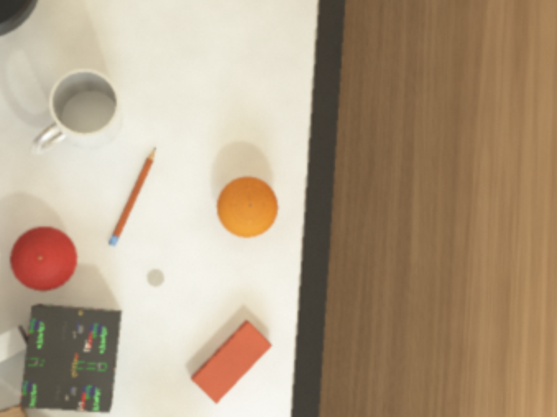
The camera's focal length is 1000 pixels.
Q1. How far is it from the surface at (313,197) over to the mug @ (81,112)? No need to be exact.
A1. 85 cm

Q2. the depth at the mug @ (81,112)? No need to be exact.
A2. 109 cm

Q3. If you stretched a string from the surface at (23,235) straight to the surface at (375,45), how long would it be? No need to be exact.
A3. 77 cm

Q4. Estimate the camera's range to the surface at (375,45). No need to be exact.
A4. 161 cm

